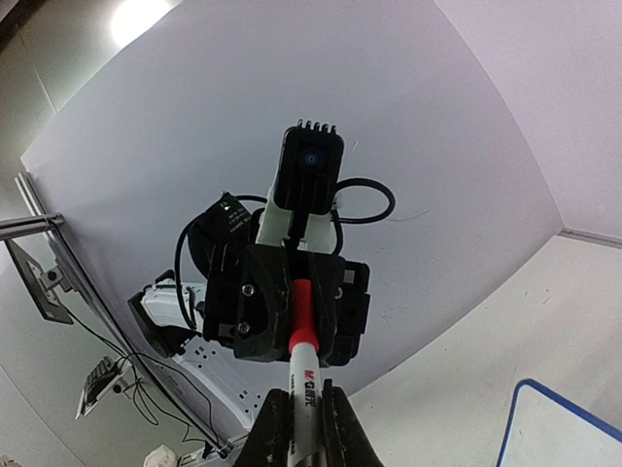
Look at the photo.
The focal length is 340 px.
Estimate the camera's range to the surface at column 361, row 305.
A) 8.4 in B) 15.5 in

A)

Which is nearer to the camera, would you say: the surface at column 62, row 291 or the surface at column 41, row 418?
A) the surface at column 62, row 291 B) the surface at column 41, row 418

A)

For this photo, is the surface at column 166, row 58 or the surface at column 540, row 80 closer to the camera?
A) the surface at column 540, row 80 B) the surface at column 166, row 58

A)

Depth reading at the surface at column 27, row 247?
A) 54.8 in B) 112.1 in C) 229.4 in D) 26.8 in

D)

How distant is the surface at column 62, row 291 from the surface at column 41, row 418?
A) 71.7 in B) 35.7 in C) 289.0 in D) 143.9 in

B)

